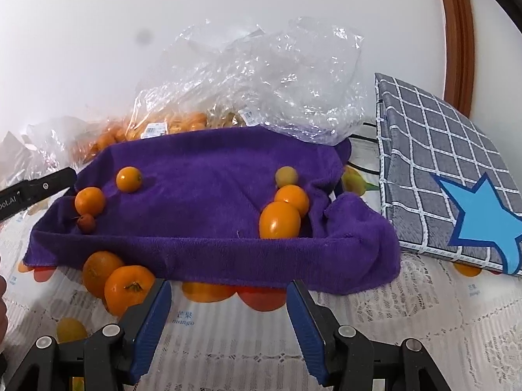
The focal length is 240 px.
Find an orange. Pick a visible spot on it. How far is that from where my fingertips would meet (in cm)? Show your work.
Where the fingertips would meet: pixel (230, 288), depth ≈ 12.9 cm
Orange: pixel (279, 222), depth ≈ 17.5 cm
Forward = object depth − fingertip depth = 17.5 − 12.9 = 4.6 cm
Right of the fingertips ≈ 3.6 cm
Down from the fingertips ≈ -3.7 cm
Straight-line distance = √(forward² + right² + down²) = √(4.6² + 3.6² + (-3.7)²) = 6.9 cm
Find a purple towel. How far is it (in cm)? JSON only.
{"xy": [190, 223], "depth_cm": 23.3}
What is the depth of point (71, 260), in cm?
21.0
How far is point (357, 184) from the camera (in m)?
0.247
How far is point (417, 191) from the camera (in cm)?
19.2
